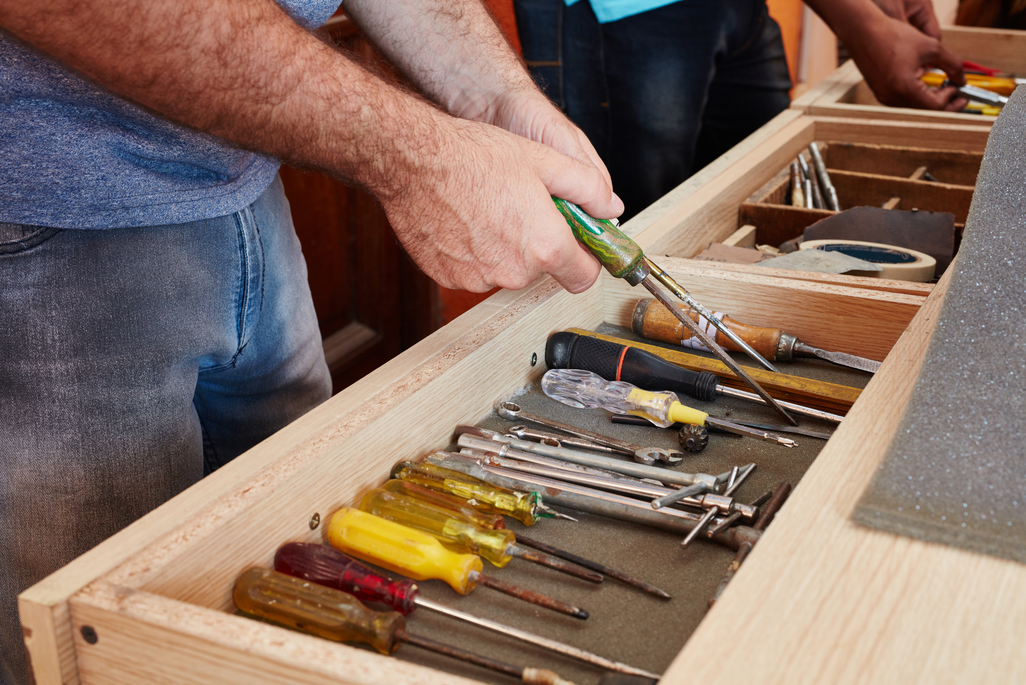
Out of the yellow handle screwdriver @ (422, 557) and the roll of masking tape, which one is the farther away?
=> the roll of masking tape
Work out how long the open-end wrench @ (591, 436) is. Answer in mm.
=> approximately 127mm
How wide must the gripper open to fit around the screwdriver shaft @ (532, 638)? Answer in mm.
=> approximately 5mm
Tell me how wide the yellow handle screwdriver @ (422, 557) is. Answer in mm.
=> approximately 26mm
